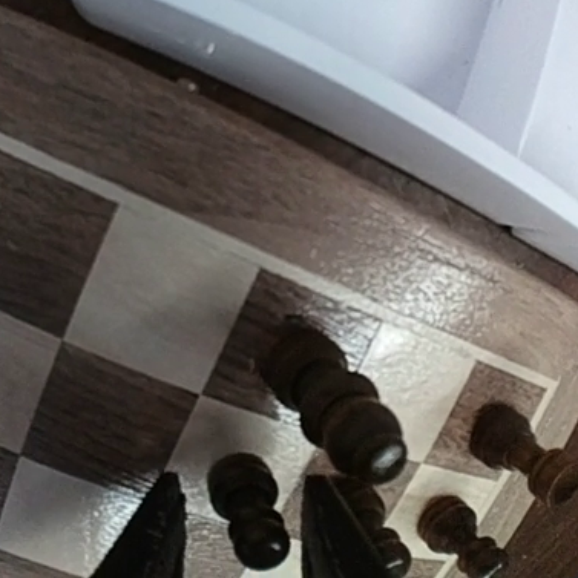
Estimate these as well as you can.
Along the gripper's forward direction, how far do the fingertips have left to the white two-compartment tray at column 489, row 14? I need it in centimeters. 8.1
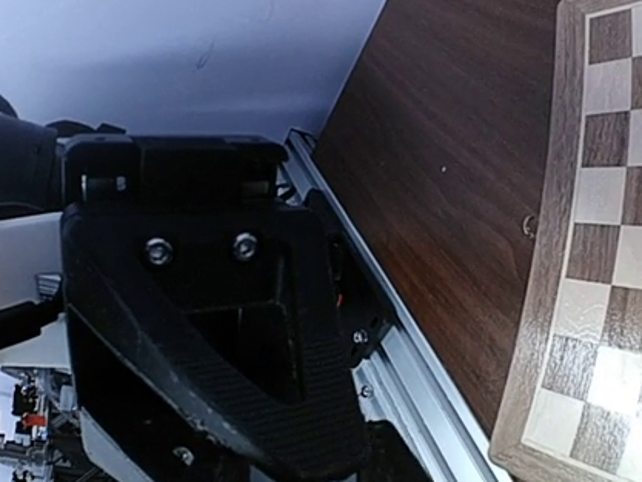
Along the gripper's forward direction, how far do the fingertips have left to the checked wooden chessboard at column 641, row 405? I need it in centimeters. 6.7
